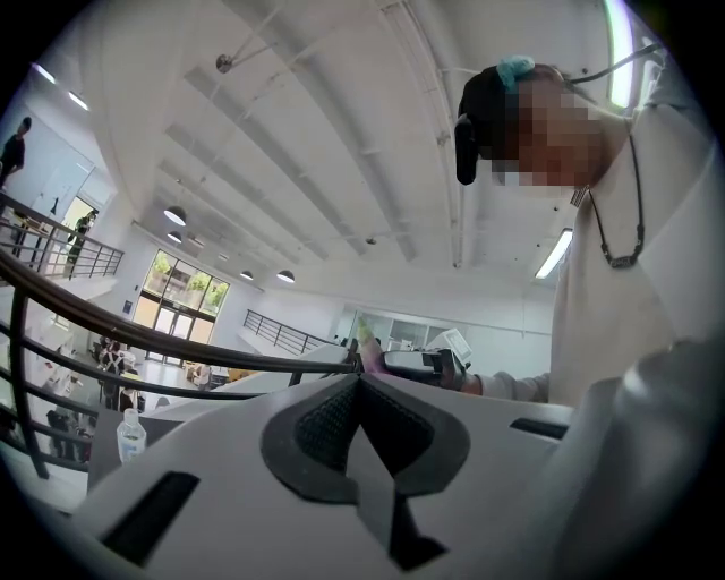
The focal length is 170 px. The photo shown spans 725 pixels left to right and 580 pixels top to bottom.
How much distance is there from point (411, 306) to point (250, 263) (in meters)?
5.955

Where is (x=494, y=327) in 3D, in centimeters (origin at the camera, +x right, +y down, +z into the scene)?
(256.6, 72.7, 276.0)

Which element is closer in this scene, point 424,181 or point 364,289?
point 424,181

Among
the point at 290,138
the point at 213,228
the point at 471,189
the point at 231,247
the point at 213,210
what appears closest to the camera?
the point at 471,189

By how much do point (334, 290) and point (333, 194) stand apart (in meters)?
2.660

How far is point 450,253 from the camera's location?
9.962 ft

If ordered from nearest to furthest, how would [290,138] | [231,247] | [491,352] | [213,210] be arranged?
[290,138], [491,352], [213,210], [231,247]

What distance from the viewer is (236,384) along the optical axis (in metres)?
1.804

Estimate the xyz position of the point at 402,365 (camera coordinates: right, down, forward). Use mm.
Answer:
(54, 96, 205)

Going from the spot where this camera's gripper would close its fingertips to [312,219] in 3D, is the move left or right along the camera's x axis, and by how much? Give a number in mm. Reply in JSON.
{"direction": "left", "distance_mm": 1141}

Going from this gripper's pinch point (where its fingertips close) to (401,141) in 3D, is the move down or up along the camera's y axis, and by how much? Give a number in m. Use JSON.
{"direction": "up", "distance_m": 1.890}

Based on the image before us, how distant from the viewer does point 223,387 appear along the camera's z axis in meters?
1.653

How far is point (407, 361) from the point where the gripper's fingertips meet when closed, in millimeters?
120

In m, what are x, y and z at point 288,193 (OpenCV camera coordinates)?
(-1.490, -2.011, 3.125)

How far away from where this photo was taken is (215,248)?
478.2 cm

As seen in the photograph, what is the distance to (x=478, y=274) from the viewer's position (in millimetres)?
3184

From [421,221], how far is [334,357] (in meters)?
2.947

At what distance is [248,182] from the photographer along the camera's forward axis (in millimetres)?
2989

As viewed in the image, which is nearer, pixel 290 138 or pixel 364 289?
pixel 290 138

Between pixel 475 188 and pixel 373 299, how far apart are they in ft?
10.267

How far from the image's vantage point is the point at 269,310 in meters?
5.970

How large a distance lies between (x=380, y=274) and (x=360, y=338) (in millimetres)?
4171

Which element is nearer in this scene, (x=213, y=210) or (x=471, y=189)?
(x=471, y=189)

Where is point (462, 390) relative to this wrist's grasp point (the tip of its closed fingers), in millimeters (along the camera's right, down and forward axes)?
(156, 108, 119)

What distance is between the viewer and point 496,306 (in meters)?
2.838

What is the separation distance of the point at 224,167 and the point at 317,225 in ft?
8.167

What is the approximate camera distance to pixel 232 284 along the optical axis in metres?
5.798
